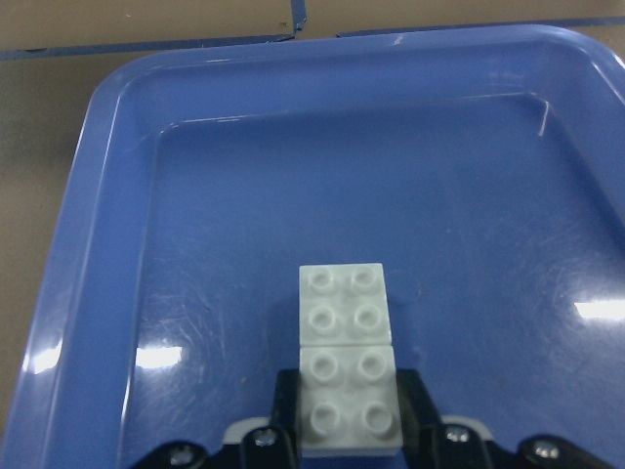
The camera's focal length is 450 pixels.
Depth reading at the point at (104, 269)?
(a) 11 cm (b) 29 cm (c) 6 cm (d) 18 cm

(d) 18 cm

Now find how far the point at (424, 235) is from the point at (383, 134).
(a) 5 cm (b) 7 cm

(b) 7 cm

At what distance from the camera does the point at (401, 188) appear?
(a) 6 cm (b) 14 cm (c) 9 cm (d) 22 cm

(d) 22 cm

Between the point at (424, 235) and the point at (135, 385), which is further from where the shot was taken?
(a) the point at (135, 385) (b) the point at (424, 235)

(b) the point at (424, 235)

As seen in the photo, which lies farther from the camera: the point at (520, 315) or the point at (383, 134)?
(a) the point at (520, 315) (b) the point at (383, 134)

(b) the point at (383, 134)

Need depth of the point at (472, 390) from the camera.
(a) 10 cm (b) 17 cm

(b) 17 cm

